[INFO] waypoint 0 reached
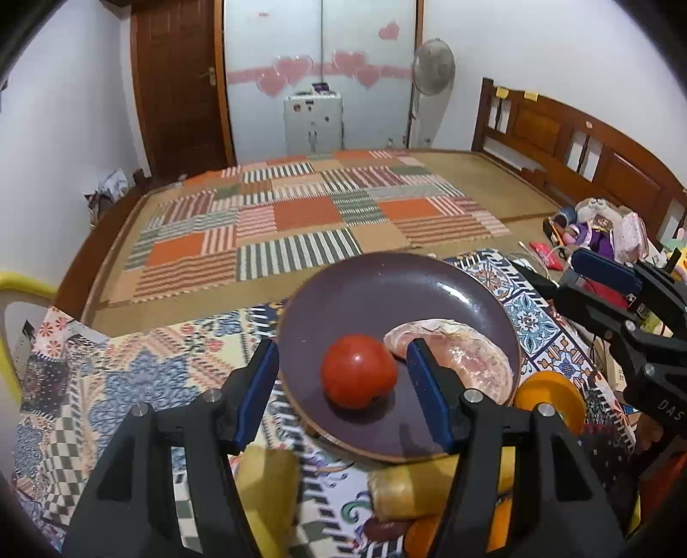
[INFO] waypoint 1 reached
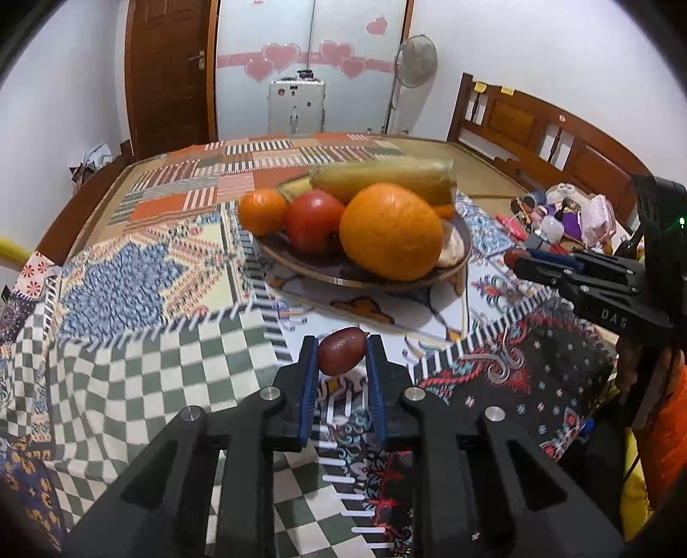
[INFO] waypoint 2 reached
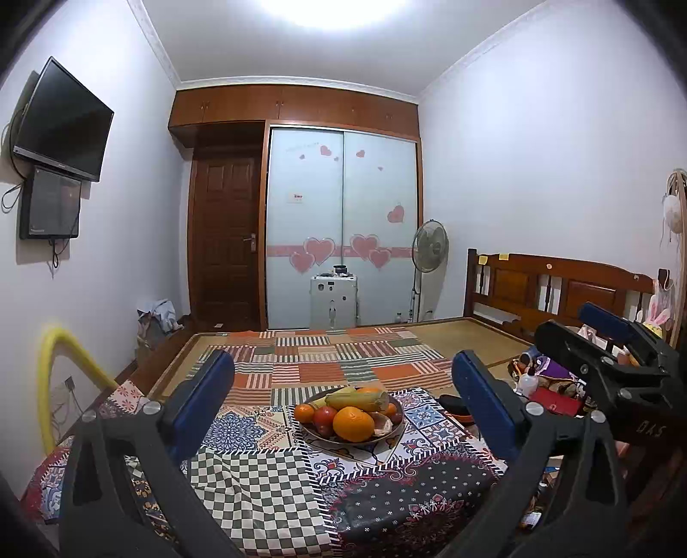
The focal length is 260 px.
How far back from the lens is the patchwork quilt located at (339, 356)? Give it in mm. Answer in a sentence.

I'd say 1210 millimeters.

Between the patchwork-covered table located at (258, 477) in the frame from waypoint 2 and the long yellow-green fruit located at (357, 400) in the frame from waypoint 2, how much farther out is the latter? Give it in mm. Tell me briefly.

Something like 125 millimeters.

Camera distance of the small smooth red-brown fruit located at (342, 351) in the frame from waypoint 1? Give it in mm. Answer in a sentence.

The camera is 112 millimeters from the small smooth red-brown fruit located at (342, 351) in the frame from waypoint 1.

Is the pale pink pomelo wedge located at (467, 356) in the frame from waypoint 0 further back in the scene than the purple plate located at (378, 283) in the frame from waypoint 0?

No.

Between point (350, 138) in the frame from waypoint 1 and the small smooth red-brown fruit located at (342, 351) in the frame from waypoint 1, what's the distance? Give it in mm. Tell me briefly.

Just about 1280 millimeters.

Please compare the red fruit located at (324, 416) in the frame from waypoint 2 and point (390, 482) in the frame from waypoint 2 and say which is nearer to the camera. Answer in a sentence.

That's point (390, 482) in the frame from waypoint 2.

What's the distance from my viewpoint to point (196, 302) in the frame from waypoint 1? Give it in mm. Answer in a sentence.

The depth is 169 millimeters.

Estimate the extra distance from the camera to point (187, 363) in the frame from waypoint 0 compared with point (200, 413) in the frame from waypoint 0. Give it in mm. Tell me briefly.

Around 135 millimeters deeper.

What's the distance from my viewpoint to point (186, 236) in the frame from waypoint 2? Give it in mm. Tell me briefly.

Somewhere near 2591 millimeters.

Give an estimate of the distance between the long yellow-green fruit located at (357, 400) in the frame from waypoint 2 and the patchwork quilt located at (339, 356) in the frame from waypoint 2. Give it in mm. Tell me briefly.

Straight line: 812 millimeters.

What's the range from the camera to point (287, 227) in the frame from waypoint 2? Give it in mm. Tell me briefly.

Estimated at 2298 millimeters.

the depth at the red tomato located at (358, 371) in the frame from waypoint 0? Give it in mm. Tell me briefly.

Somewhere near 143 millimeters.

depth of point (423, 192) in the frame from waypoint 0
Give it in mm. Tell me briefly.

About 872 millimeters from the camera.

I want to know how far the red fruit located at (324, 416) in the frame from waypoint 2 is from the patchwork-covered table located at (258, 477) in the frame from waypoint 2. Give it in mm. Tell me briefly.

Close to 157 millimeters.

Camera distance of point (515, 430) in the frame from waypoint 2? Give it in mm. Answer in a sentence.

It's roughly 63 millimeters from the lens.

